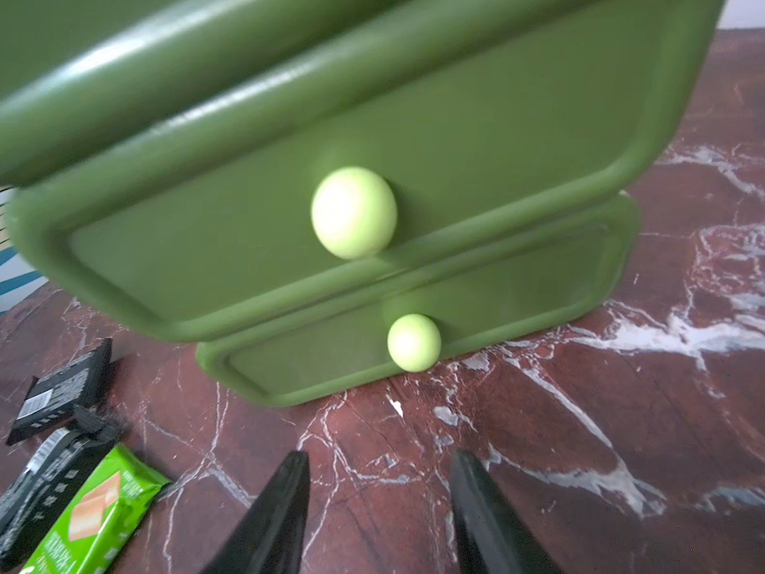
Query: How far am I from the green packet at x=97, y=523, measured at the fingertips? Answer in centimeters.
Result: 18.1 cm.
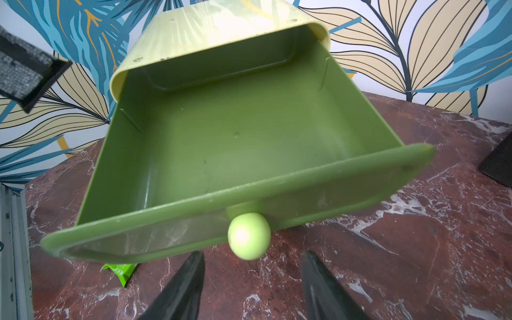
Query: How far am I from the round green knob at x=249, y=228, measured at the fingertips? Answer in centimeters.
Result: 2.0 cm.
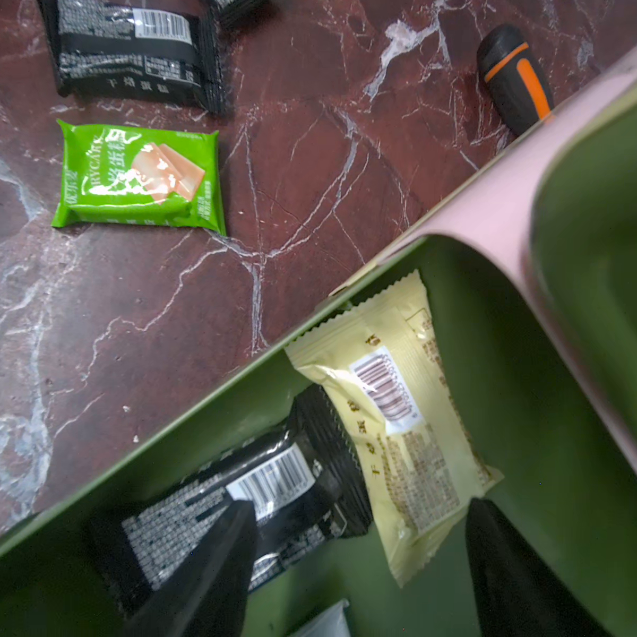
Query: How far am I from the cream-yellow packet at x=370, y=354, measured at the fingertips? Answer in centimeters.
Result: 4.5 cm.
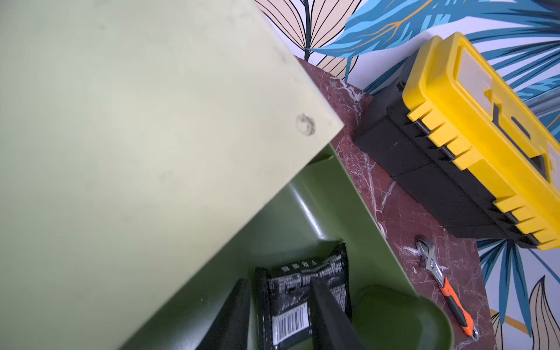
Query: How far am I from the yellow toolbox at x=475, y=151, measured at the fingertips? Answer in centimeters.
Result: 34.4 cm.
